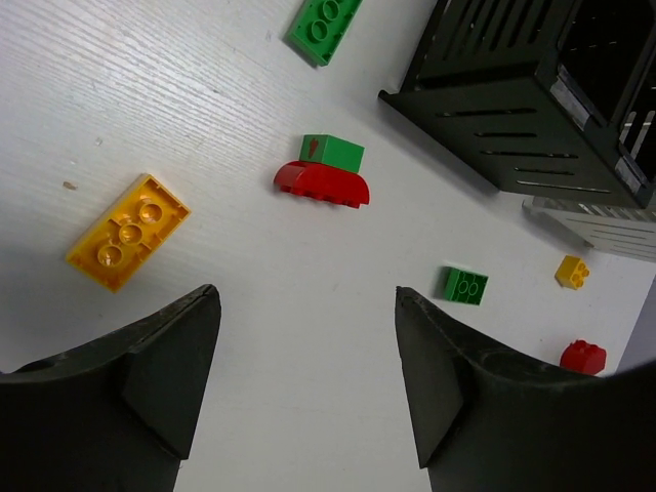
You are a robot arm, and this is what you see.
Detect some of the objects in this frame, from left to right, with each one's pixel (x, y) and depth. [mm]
- yellow toy brick: [115, 247], 224 mm
- red curved toy brick: [317, 181], 267 mm
- green toy brick: [319, 28], 269 mm
- green toy brick: [331, 151], 267 mm
- green toy brick: [462, 286], 393 mm
- black plastic crate: [555, 98], 221 mm
- yellow toy brick: [572, 273], 501 mm
- red toy brick: [582, 357], 556 mm

